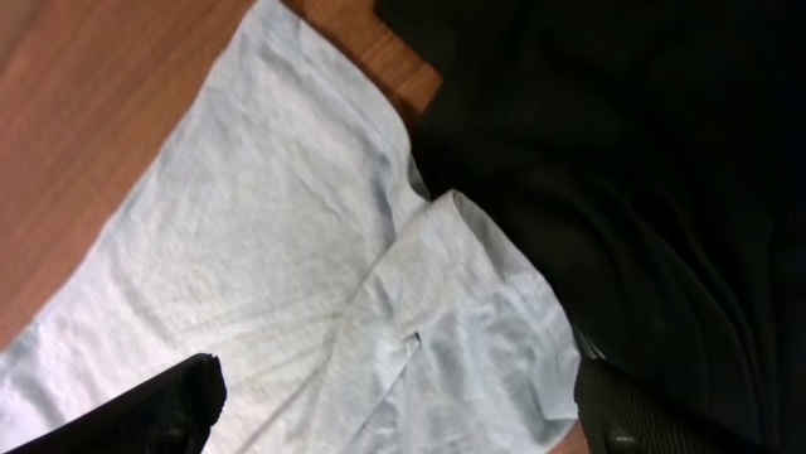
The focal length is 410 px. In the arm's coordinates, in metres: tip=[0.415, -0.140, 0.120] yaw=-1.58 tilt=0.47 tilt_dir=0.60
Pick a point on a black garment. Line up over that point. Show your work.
Black garment: at (611, 126)
Going straight down, the gripper lands at: (464, 283)
Offset right in the picture ≈ 0.065 m
Offset up in the picture ≈ 0.077 m
Picture right, in the arm's axes = (cos(yaw), sin(yaw)) = (cos(-1.58), sin(-1.58)) = (-0.009, -1.000)
Picture up, in the arm's axes = (-sin(yaw), cos(yaw)) = (1.000, -0.009)
Move = offset right × picture right + offset up × picture up = 0.065 × (-0.009, -1.000) + 0.077 × (1.000, -0.009) = (0.076, -0.066) m
New position = tip + move = (0.415, -0.140) + (0.076, -0.066) = (0.491, -0.206) m
Distance to move = √(0.076² + (-0.066)²) = 0.101 m
Lined up to begin with (within 0.02 m)? 0.101 ≥ 0.02, so no
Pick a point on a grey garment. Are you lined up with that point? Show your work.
Grey garment: at (275, 260)
Going straight down, the gripper lands at: (464, 283)
Offset right in the picture ≈ -0.121 m
Offset up in the picture ≈ 0.004 m
Picture right, in the arm's axes = (cos(yaw), sin(yaw)) = (cos(-1.58), sin(-1.58)) = (-0.009, -1.000)
Picture up, in the arm's axes = (-sin(yaw), cos(yaw)) = (1.000, -0.009)
Move = offset right × picture right + offset up × picture up = -0.121 × (-0.009, -1.000) + 0.004 × (1.000, -0.009) = (0.005, 0.121) m
New position = tip + move = (0.415, -0.140) + (0.005, 0.121) = (0.420, -0.019) m
Distance to move = √(0.005² + 0.121²) = 0.121 m
Lined up (within 0.02 m)? 0.121 ≥ 0.02, so no
